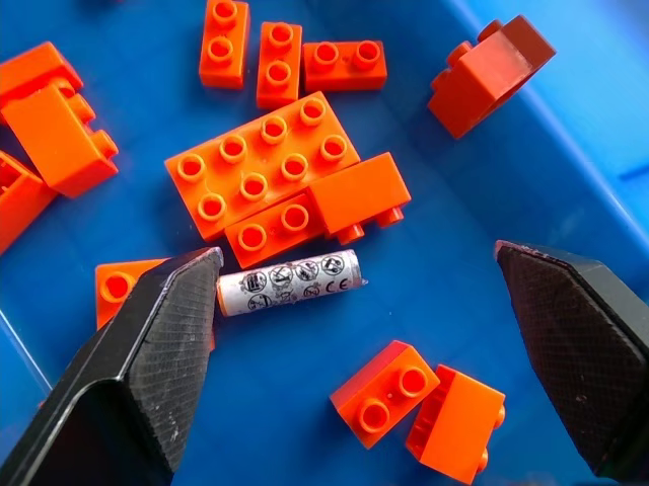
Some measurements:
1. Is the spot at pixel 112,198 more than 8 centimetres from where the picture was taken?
Yes
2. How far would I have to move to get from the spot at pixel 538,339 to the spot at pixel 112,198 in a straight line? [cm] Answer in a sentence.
The 3D distance between the spot at pixel 538,339 and the spot at pixel 112,198 comes to 13.6 centimetres.
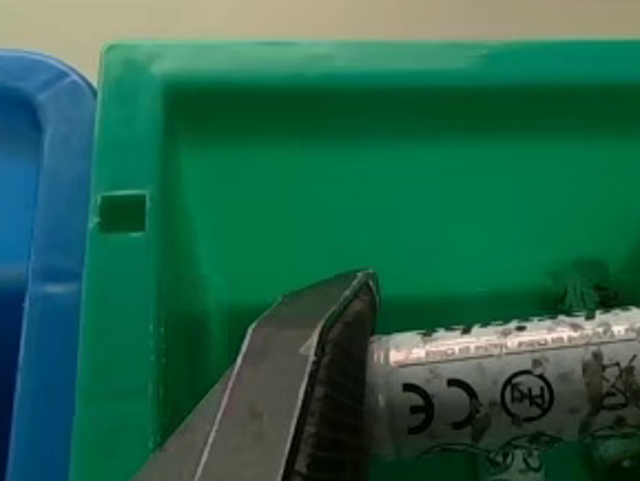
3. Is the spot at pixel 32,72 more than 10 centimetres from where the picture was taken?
Yes
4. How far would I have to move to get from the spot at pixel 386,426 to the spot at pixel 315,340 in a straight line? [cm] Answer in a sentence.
The 3D distance between the spot at pixel 386,426 and the spot at pixel 315,340 comes to 1.5 centimetres.
